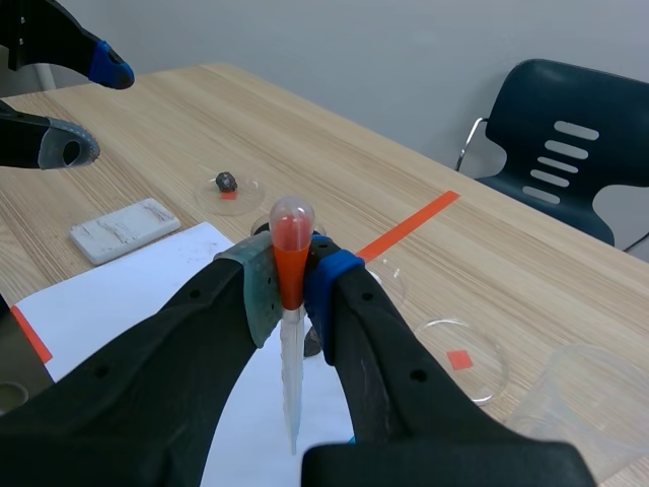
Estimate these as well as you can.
A string stretched from the surface at column 301, row 292 to the surface at column 594, row 414 would measure 266 mm.
A string stretched from the surface at column 625, row 218 to the surface at column 12, row 129 would measure 1504 mm.
A string stretched from the surface at column 33, row 141 to the surface at column 140, row 133 would measure 481 mm.
Of the two, the surface at column 401, row 352 and the surface at column 140, row 133, the one nearest the camera is the surface at column 401, row 352.
Out of the surface at column 625, row 218 and the surface at column 594, row 414, the one further from the camera is the surface at column 625, row 218.
From the camera's viewpoint, the closer of the surface at column 301, row 292 and the surface at column 12, row 129 is the surface at column 301, row 292.
The camera depth at the surface at column 33, row 141 is 197 mm.
